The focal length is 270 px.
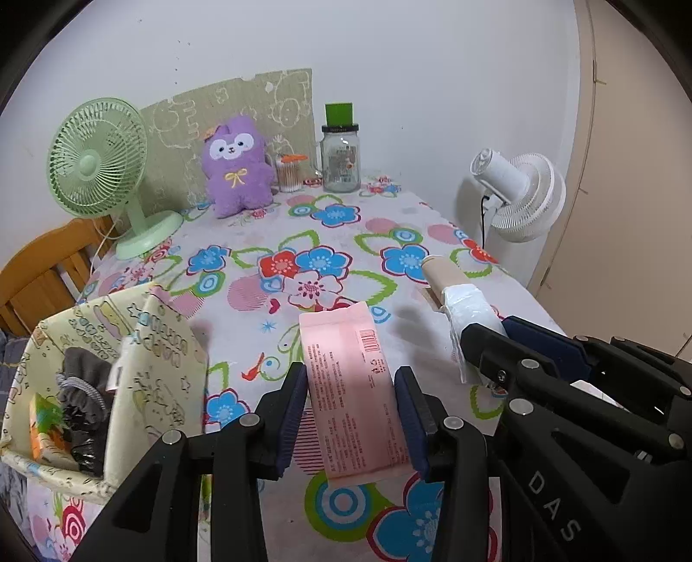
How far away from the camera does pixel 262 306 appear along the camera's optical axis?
27.8 centimetres

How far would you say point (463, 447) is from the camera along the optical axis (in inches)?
2.42

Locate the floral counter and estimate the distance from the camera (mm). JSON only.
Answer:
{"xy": [268, 242], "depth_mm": 379}

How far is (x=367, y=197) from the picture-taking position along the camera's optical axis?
489mm

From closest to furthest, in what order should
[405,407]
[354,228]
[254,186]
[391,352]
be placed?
1. [405,407]
2. [391,352]
3. [354,228]
4. [254,186]

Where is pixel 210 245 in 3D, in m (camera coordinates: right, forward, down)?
(-0.225, 0.386, -0.092)

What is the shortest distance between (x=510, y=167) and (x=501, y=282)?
47.1cm

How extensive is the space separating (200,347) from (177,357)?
50mm

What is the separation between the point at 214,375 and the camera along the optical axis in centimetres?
21.6

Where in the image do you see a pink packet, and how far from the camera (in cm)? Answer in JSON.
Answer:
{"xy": [353, 389], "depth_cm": 11.6}

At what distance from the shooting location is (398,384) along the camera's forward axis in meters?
0.113

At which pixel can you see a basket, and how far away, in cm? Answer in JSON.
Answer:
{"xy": [164, 346], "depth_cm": 14.9}

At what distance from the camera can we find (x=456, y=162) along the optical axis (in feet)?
2.235

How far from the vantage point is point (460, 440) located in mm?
65

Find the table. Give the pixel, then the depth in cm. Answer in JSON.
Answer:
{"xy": [346, 234], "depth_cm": 38.3}

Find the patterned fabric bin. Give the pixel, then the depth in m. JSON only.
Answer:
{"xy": [143, 346], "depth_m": 0.124}

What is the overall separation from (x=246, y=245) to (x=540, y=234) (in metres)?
0.697

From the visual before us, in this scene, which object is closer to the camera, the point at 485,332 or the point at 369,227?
the point at 485,332

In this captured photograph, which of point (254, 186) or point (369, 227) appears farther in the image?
point (254, 186)

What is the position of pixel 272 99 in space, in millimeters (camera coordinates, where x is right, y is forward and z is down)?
(-169, 445, -450)

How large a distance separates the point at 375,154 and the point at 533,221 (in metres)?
0.447

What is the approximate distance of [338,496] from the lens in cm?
14.5
